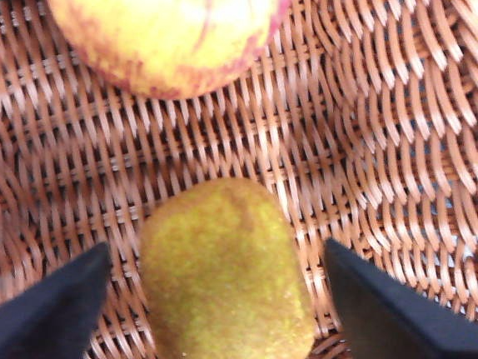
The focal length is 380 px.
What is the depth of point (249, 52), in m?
0.10
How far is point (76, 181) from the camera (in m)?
0.15
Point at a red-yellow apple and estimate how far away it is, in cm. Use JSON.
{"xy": [171, 17], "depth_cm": 8.8}
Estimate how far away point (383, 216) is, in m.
0.15
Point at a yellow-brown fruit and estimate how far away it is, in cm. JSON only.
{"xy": [225, 266], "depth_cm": 10.6}
